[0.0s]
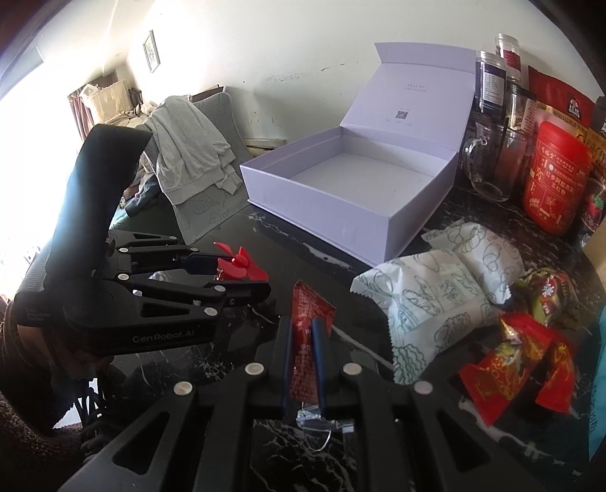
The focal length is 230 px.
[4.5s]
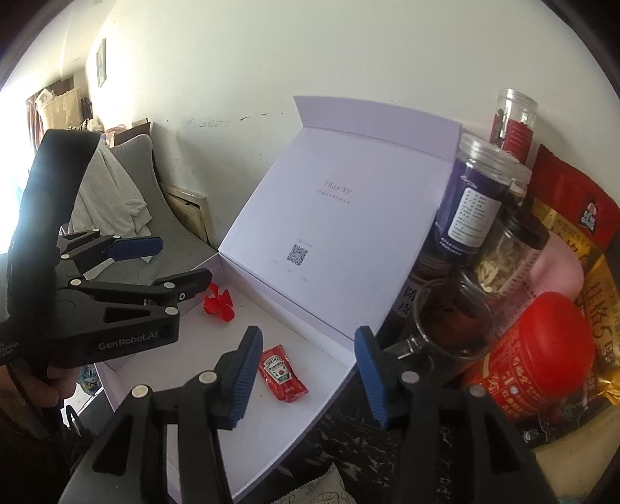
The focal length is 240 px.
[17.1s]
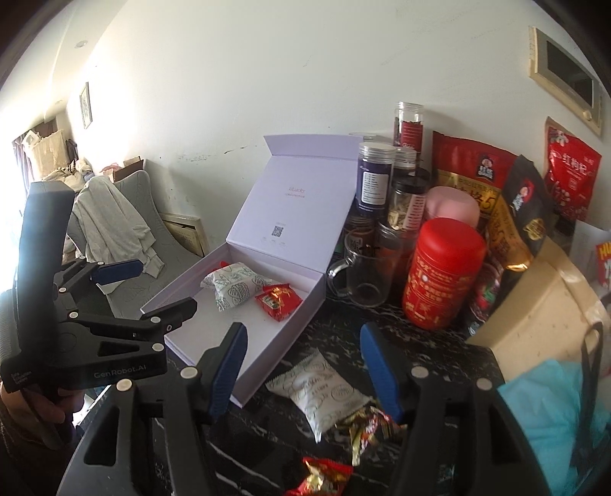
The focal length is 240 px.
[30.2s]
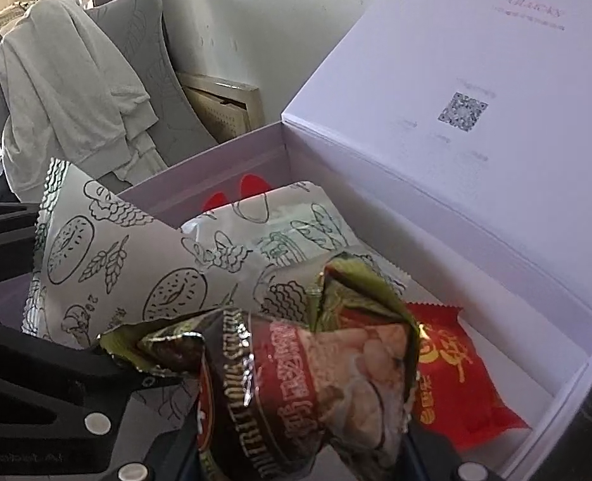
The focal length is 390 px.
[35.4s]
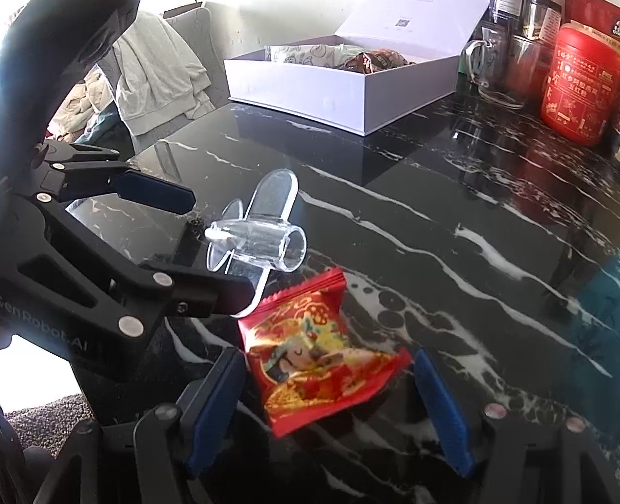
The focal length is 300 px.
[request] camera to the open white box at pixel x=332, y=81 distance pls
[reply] roughly 23.9 cm
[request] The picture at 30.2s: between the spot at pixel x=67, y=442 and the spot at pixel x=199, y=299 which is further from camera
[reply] the spot at pixel x=199, y=299
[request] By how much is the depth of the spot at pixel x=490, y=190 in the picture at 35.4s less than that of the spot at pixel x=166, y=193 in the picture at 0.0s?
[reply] 48.6 cm
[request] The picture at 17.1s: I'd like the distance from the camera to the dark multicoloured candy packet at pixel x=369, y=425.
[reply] roughly 19.3 cm
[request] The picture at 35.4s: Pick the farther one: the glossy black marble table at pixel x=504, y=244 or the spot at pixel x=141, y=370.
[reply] the glossy black marble table at pixel x=504, y=244
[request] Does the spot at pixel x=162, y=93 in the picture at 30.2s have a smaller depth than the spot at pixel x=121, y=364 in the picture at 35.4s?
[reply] no
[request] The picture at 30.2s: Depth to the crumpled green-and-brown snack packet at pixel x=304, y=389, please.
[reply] roughly 7.6 cm
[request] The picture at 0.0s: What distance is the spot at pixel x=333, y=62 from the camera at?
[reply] roughly 49.6 cm
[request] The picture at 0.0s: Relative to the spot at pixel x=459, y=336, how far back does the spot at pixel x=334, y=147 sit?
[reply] roughly 26.3 cm
